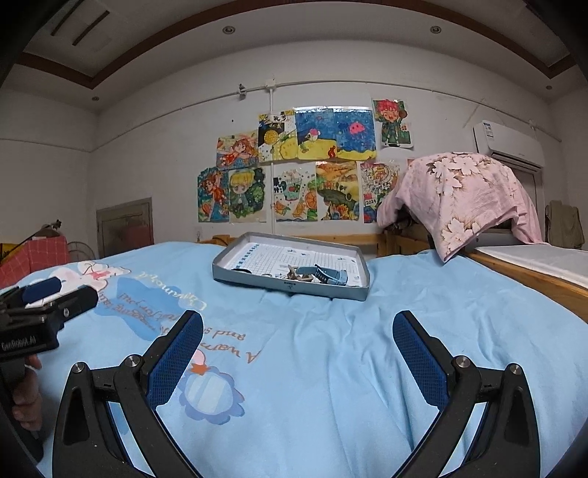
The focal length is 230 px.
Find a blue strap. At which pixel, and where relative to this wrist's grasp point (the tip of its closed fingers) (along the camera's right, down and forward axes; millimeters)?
(325, 274), offset (61, 18, 340)

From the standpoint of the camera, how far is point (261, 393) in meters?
0.177

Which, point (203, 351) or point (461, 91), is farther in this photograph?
point (461, 91)

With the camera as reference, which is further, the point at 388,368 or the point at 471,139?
the point at 471,139

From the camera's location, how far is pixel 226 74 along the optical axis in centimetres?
131.6

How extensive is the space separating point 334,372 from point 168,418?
178mm

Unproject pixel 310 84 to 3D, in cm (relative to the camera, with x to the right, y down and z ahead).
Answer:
(9.7, -111.6, 125.7)

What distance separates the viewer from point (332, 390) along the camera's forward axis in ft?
0.627

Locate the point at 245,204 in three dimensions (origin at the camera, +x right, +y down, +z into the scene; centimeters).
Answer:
(-32.8, -27.8, 142.5)

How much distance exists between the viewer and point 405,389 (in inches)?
6.66

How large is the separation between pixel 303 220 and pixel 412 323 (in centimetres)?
131.4

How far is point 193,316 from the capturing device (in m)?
0.095

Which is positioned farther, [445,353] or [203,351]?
[203,351]

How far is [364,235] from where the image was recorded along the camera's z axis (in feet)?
4.334

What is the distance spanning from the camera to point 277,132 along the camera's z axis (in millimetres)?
1334

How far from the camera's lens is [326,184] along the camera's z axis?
4.386 feet

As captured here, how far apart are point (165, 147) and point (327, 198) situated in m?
1.333

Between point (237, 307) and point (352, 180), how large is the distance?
3.724 ft

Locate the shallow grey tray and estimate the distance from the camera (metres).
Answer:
(362, 291), 0.445 metres
